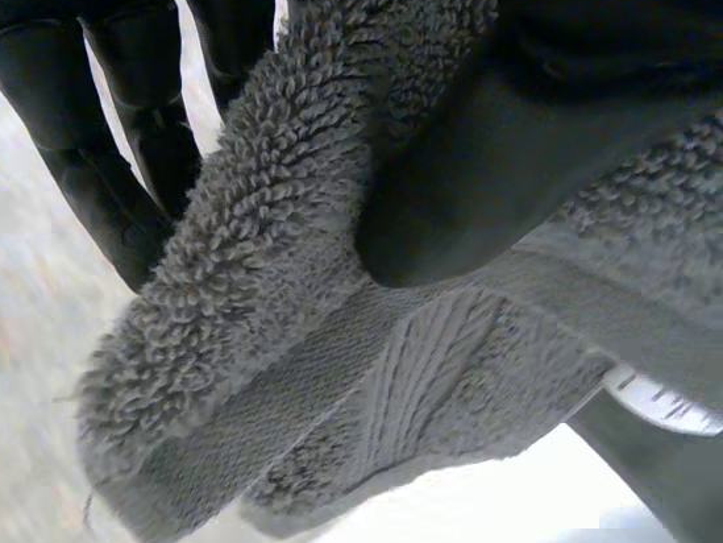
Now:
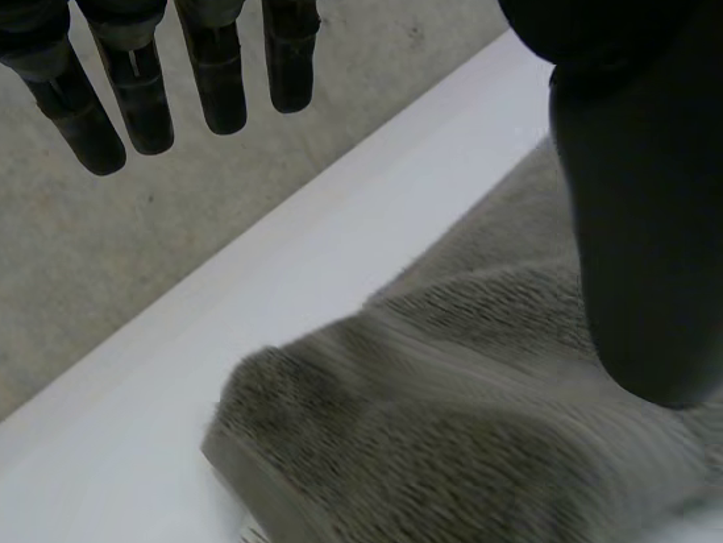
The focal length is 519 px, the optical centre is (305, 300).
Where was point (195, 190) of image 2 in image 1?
[217, 541]
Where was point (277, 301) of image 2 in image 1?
out of view
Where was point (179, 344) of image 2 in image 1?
out of view
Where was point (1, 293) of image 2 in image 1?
out of view
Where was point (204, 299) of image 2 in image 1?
out of view
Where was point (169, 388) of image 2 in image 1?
out of view
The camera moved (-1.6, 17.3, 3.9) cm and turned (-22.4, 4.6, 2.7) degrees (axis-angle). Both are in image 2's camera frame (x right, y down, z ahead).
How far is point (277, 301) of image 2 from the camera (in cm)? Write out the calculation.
Match in image 1: out of view, so can't triangulate
Estimated depth ≈ 45.9 cm
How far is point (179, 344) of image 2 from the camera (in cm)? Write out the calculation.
Match in image 1: out of view, so can't triangulate
Estimated depth ≈ 49.0 cm
